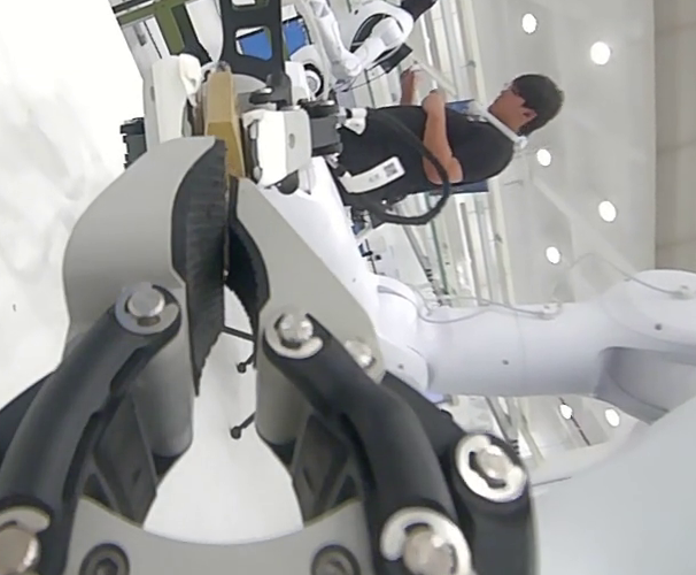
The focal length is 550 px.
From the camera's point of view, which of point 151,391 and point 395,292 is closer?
point 151,391

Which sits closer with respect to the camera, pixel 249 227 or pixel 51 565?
pixel 51 565

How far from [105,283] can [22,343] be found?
24.4cm

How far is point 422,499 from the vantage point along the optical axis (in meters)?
0.072

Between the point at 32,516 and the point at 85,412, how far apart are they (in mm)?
15

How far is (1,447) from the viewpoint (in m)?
0.074

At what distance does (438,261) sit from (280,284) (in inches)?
232.08

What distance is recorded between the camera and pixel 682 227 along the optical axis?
5.170m

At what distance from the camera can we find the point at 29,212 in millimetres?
318

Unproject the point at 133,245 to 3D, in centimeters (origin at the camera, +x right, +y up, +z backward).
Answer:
(-3.8, 0.7, -9.4)

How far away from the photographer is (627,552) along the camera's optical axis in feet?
1.278

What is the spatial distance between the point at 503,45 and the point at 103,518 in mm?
5978

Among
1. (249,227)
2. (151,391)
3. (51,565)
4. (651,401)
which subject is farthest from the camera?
(651,401)

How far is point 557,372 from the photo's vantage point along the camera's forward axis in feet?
1.901

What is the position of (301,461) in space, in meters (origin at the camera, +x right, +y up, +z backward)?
(-0.008, -0.028, -0.096)

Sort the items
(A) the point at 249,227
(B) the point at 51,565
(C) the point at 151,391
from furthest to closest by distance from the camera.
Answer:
(A) the point at 249,227 → (C) the point at 151,391 → (B) the point at 51,565

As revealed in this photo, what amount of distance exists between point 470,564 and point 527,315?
0.549 m

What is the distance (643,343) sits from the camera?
55.5 centimetres

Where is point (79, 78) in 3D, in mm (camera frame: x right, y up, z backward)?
(-235, 182, -434)

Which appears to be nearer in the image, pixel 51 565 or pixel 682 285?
pixel 51 565

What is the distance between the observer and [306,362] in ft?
0.283

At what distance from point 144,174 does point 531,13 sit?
581.9 cm

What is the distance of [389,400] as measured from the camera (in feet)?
0.276
